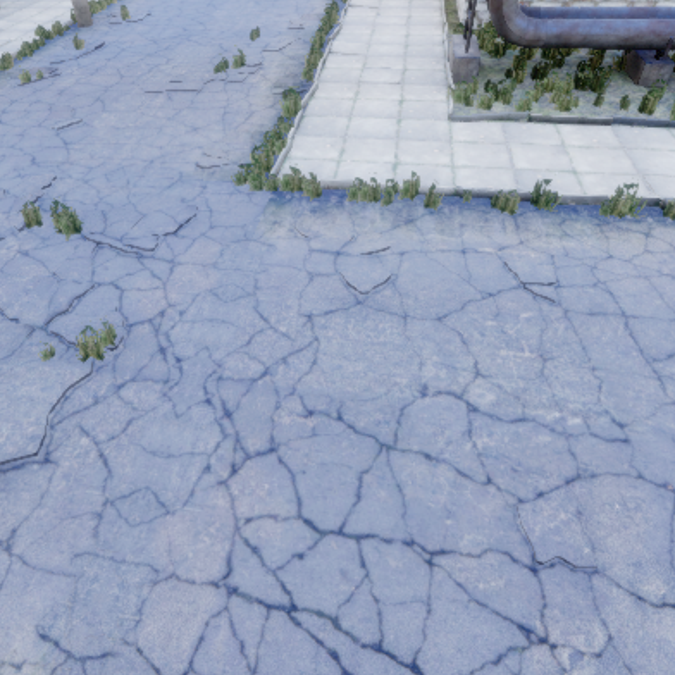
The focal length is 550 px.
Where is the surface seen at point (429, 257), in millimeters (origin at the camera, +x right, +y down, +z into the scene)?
(1253, -1142, 7828)

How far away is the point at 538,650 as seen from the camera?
436 cm

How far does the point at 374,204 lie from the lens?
8.83m

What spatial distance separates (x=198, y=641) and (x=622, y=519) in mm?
3677

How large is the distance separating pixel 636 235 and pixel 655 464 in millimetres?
4036

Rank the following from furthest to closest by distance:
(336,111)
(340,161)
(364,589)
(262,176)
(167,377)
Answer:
1. (336,111)
2. (340,161)
3. (262,176)
4. (167,377)
5. (364,589)

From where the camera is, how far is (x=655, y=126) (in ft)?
36.0

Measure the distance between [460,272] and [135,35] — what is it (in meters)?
14.2

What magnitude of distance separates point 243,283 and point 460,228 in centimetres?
338

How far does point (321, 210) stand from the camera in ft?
28.4

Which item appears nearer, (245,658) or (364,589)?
(245,658)

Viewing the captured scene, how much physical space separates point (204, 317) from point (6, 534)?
3.15 m

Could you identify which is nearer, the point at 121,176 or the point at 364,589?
the point at 364,589

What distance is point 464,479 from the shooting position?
534cm

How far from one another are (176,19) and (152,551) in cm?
1786

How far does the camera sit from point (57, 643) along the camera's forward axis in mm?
4161

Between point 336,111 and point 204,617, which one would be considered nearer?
point 204,617

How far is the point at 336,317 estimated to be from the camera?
6880 mm

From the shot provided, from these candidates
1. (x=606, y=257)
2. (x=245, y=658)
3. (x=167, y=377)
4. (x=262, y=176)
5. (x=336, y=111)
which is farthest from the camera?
(x=336, y=111)

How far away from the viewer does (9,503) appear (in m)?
4.93

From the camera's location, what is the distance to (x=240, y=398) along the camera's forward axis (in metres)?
5.92

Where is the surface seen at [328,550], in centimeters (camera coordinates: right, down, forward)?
(-11, 178, 480)

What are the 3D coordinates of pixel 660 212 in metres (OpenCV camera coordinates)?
(4.80, -1.91, 8.74)
